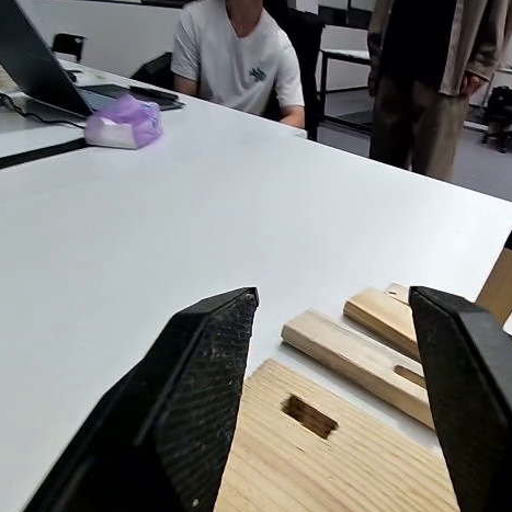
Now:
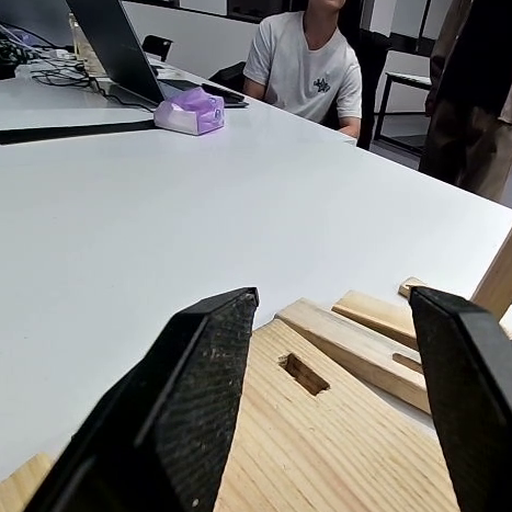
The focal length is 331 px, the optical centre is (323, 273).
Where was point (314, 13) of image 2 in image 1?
out of view
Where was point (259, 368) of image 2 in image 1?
[261, 418]
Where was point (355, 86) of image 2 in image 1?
[293, 71]
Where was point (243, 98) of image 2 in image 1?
[177, 97]
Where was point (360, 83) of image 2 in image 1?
[297, 68]
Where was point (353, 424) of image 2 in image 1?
[369, 462]
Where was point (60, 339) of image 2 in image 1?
[34, 424]
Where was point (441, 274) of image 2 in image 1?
[416, 270]
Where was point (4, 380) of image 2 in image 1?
out of view
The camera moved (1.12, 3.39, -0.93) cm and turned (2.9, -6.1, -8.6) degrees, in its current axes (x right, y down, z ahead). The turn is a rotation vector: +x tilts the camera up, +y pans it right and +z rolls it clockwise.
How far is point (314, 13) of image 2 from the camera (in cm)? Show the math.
Match in image 1: out of view, so can't triangulate
Depth by eye ~ 103.2 cm
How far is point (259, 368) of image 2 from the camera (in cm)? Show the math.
Match in image 1: (261, 418)
Lens distortion: small
Without the rotation = (261, 418) rotated by (-2.9, 6.1, 8.6) degrees = (274, 427)
Disparity in y = 427 - 368 = 59 px
Pixels from centre = 427 - 273 = 154 px
Depth = (focal length * move down - pixels from centre * move ahead) / disparity = (331 * 3.39 - 154 * (-0.93)) / 59 = (1122.09 - (-143.22)) / 59 = 1265.31 / 59 = 21.4 cm
